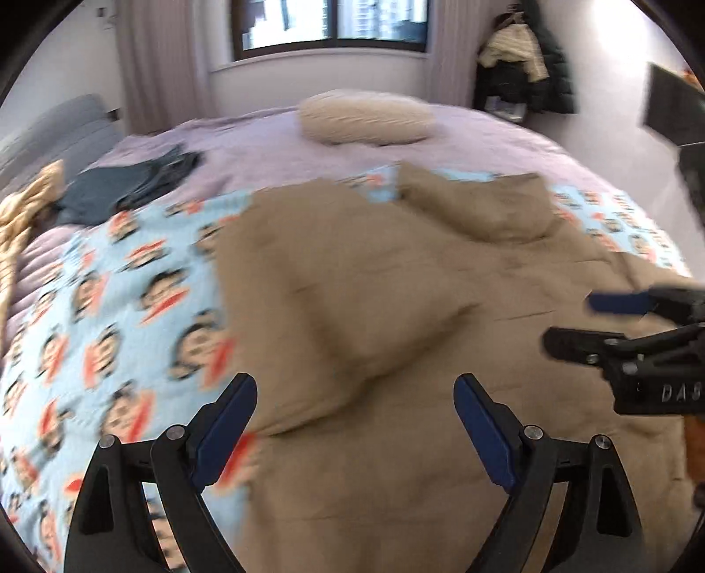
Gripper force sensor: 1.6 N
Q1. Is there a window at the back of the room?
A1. Yes, there is a window with a dark frame on the back wall.

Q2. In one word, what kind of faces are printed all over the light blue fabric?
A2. Cartoon

Q3. Given the cream pillow at (366, 117) and the lilac bedspread at (265, 146), return the one farther from the camera.
A3. Given the cream pillow at (366, 117) and the lilac bedspread at (265, 146), the farther one from the lens is the lilac bedspread.

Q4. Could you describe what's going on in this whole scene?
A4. A large brown garment is spread out on a bed, partly folded over itself, on top of a light blue printed cloth and a lilac bedspread. Black gripper parts with dark blue pads reach in from the bottom and right. Behind the bed are a cream cushion, curtains, a window and some clothes hanging up.

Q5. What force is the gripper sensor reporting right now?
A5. The gripper force sensor reads 1.6 N.

